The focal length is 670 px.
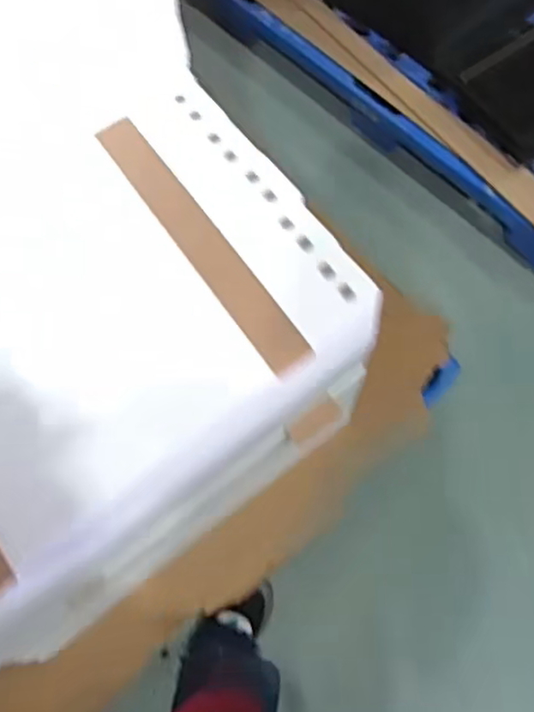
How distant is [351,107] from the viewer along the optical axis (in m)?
1.52

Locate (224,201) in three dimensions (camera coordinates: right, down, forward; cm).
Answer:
(-4.6, -17.2, 73.1)

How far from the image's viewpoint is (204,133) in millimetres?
767

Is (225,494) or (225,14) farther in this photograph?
(225,14)

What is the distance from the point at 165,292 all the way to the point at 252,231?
4.45 inches

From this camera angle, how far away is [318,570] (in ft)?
3.89

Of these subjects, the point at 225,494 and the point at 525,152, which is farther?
the point at 525,152

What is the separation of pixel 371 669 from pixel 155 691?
35.2cm

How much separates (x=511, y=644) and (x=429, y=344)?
526 millimetres

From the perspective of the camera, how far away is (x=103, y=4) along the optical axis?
705 millimetres

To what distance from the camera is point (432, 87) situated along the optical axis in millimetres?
1410

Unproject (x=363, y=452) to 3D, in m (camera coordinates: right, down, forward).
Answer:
(0.164, 0.157, 1.125)

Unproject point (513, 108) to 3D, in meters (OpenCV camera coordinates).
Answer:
(0.512, -0.517, 1.323)

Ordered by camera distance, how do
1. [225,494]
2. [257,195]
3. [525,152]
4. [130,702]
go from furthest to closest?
[525,152] → [130,702] → [225,494] → [257,195]

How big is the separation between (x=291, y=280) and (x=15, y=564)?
0.36 metres

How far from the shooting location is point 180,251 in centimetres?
71.6

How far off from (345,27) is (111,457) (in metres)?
1.25

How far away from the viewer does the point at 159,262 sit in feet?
2.35

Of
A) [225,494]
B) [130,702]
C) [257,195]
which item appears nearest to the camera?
[257,195]

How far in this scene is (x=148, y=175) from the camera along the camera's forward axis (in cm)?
74.9

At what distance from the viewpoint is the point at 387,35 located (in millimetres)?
1441

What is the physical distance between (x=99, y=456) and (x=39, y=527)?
0.08 meters

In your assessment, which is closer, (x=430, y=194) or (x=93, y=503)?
(x=93, y=503)
